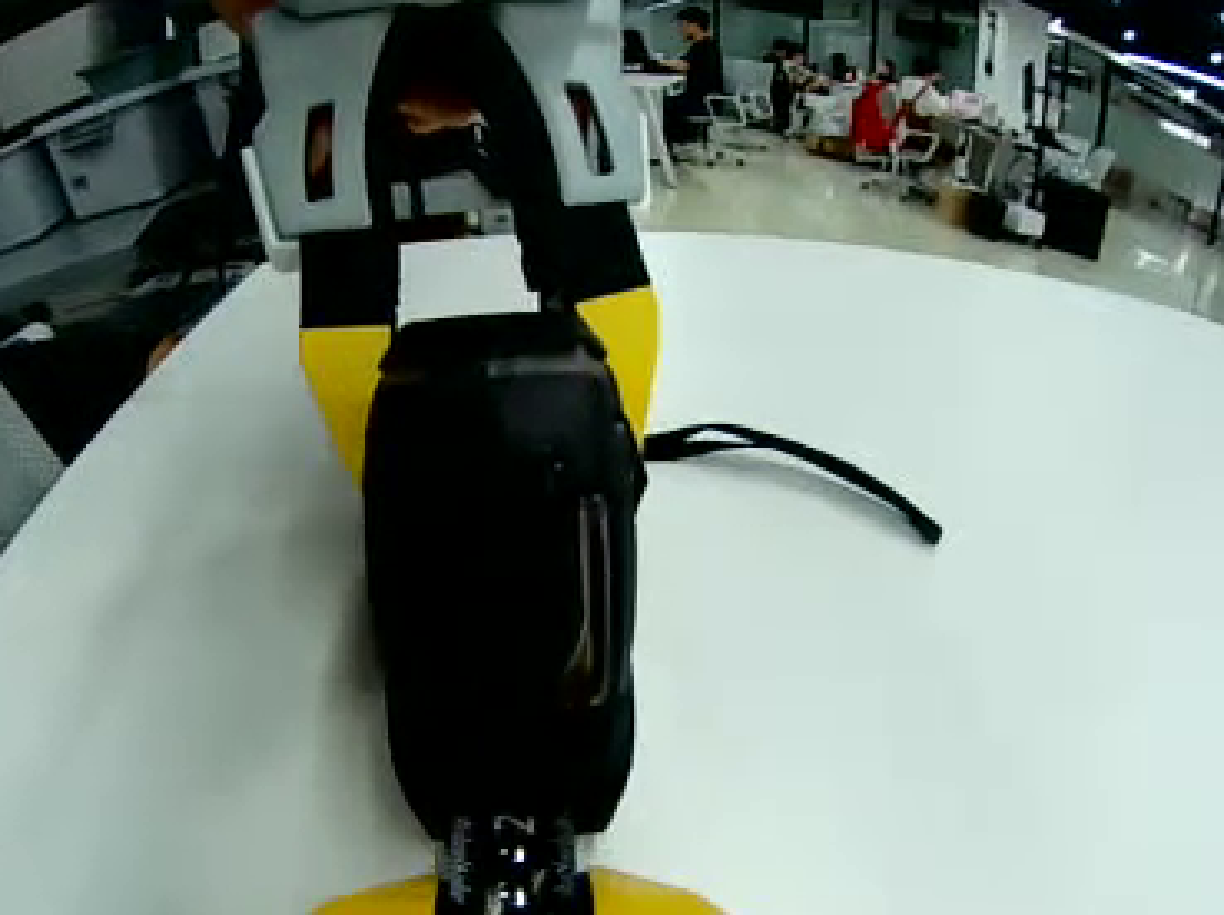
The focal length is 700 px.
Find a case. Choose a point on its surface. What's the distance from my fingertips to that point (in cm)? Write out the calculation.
Where the fingertips would meet: pixel (544, 869), depth ≈ 12.5 cm
Case: pixel (492, 575), depth ≈ 10.2 cm
Ahead = object depth - fingertip depth = 10.2 - 12.5 = -2.3 cm
Right of the fingertips ≈ -0.8 cm
Down from the fingertips ≈ -5.8 cm
Total distance = √(ahead² + right² + down²) = √((-2.3)² + (-0.8)² + (-5.8)²) = 6.3 cm
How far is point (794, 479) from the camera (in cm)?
22.8
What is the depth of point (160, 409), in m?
0.293
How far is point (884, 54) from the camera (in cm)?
407.0
